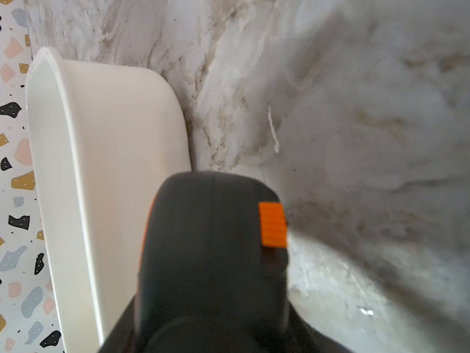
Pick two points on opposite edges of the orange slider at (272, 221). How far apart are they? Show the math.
Actual span ≈ 1.1 cm
Opposite edges: (271, 202), (275, 247)
Apparent span = sqrt((275 - 271)^2 + (247 - 202)^2) = 45 px
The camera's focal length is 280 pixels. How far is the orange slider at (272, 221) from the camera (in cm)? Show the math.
Distance from the camera = focal length * actual span / apparent span = 280 * 1.1 / 45 = 6.8 cm
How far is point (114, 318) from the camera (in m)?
0.12
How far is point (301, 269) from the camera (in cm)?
11.5
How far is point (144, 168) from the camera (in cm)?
13.7
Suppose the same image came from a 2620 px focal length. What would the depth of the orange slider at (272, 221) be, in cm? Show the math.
Distance from the camera = focal length * actual span / apparent span = 2620 * 1.1 / 45 = 64.0 cm
